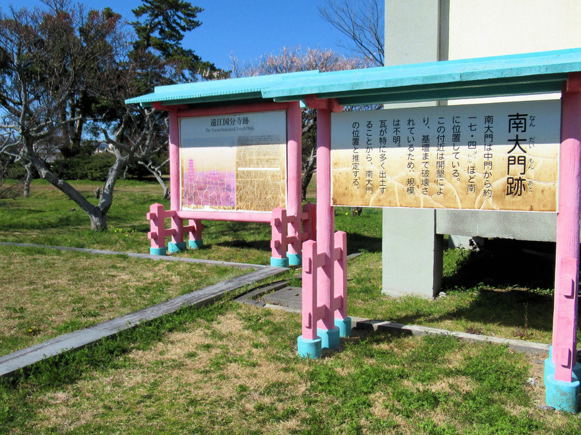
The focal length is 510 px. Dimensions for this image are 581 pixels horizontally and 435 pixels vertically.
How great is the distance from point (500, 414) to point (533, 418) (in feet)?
0.69

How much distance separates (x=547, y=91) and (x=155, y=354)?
149 inches

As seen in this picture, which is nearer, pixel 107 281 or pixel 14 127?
pixel 107 281

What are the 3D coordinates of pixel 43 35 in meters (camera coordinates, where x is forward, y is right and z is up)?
(11.12, -5.52, 4.08)

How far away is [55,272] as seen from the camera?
732cm

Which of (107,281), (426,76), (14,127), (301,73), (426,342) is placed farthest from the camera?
(14,127)

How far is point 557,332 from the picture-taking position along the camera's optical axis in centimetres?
357

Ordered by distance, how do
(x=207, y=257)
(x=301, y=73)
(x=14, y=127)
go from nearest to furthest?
(x=301, y=73)
(x=207, y=257)
(x=14, y=127)

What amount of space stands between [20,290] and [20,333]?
1.72m

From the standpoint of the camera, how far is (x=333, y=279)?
14.8ft

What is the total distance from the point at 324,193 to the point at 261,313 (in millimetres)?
1803

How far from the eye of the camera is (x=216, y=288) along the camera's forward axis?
6311 mm

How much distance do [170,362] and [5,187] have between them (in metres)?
18.3

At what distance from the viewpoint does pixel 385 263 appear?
6.37 metres

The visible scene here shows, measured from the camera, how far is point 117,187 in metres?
26.9

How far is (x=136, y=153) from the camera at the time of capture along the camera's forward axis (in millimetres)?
13471

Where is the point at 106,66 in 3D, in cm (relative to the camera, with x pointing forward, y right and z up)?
(1296, -478, 393)

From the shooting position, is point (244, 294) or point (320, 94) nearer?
point (320, 94)

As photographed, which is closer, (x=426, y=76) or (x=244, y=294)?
(x=426, y=76)

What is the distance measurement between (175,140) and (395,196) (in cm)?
617

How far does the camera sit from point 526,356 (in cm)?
436

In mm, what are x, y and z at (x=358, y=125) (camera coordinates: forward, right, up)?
(4277, 574, 782)

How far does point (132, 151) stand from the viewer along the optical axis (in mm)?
12075
